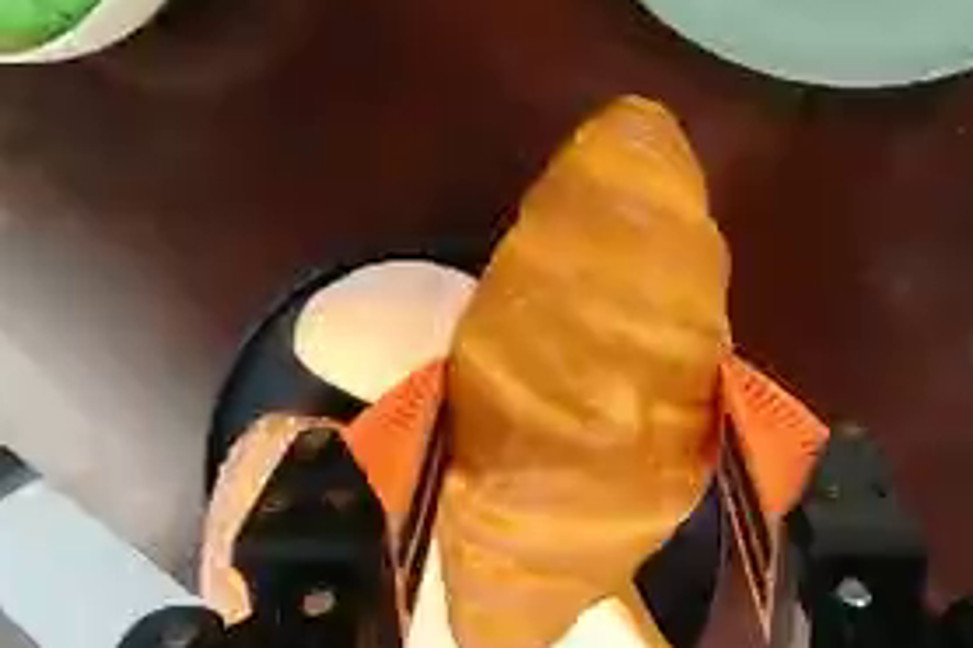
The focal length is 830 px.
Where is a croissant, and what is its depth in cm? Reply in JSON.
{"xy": [593, 334], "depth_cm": 17.3}
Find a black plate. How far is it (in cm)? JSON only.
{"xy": [264, 380], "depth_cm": 40.9}
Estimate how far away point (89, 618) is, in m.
1.324
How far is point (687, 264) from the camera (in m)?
0.180
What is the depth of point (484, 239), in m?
0.382
